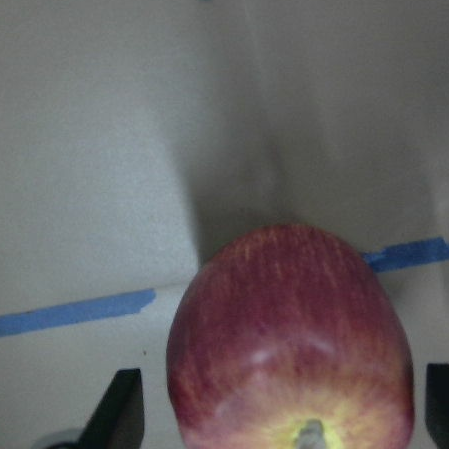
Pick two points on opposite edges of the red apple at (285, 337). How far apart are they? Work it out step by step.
Physical size ≈ 6.7 cm
Endpoints: (169, 337), (405, 337)
Size in the image = 405 - 169 = 236 px
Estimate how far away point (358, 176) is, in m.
0.16
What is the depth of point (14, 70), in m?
0.15
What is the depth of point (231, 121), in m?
0.15
